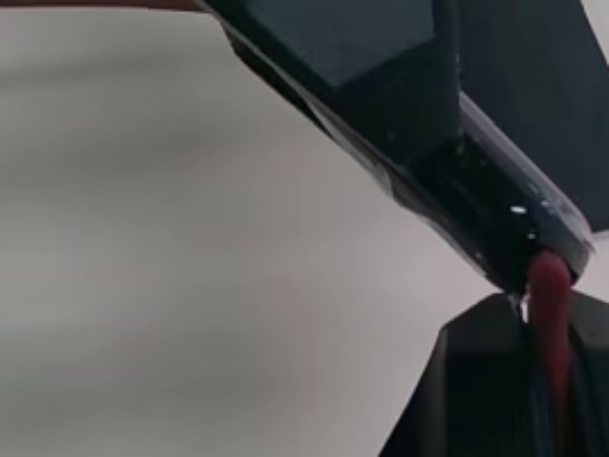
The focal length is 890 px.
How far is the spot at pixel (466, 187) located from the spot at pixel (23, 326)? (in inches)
4.9 in
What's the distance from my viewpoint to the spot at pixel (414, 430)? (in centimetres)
7.2 cm
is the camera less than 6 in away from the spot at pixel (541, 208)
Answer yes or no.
Yes
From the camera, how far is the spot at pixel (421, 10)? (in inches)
2.6 in
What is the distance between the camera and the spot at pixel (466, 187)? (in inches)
3.1 in
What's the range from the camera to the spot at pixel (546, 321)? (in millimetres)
78 mm
